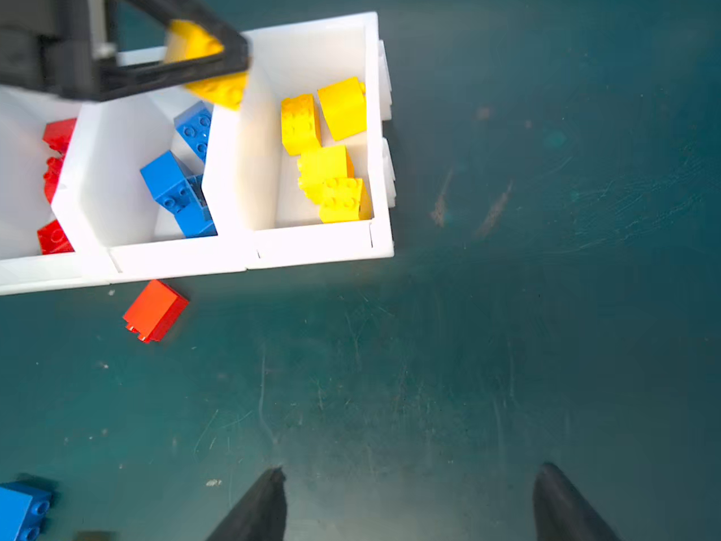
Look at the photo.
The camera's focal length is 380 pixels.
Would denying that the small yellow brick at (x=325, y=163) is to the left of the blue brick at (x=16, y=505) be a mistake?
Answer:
No
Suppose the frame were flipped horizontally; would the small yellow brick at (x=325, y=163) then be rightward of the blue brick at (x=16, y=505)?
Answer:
No
